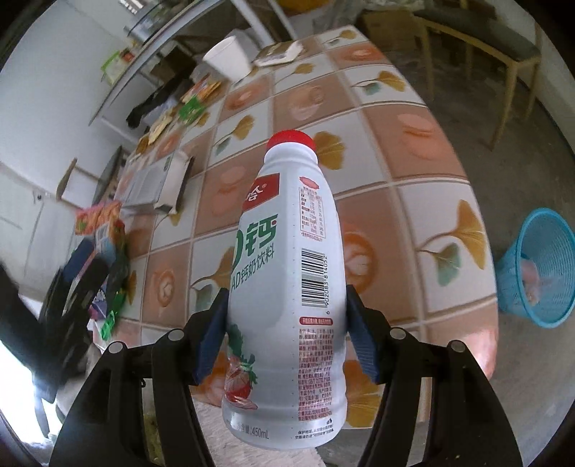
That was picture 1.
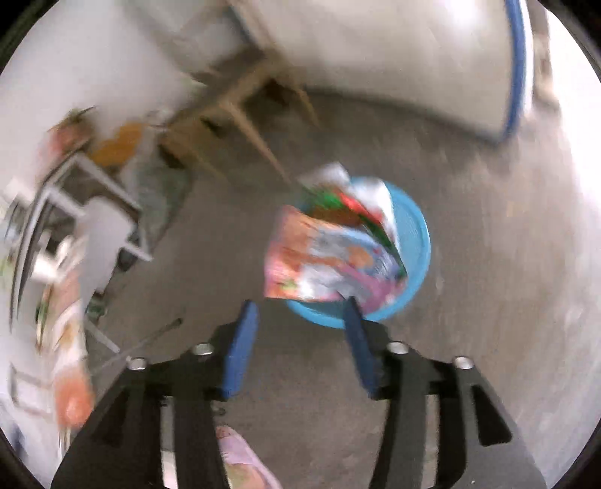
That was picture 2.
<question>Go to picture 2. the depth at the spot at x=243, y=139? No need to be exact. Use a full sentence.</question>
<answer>The spot at x=243, y=139 appears at a camera distance of 116 cm.</answer>
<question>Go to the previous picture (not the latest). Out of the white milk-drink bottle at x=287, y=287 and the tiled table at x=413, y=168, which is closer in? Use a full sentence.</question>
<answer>Comparing the white milk-drink bottle at x=287, y=287 with the tiled table at x=413, y=168, the nearer to the camera is the white milk-drink bottle.</answer>
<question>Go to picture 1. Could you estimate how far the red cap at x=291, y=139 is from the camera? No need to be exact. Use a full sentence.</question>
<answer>The estimated depth of the red cap at x=291, y=139 from the camera is 14 cm.</answer>
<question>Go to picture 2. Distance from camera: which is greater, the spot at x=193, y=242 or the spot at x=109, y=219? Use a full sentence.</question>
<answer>As for the spot at x=193, y=242 and the spot at x=109, y=219, the farther away is the spot at x=193, y=242.</answer>
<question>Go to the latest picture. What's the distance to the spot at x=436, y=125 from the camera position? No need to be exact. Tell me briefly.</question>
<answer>The scene depth at the spot at x=436, y=125 is 64 cm.</answer>
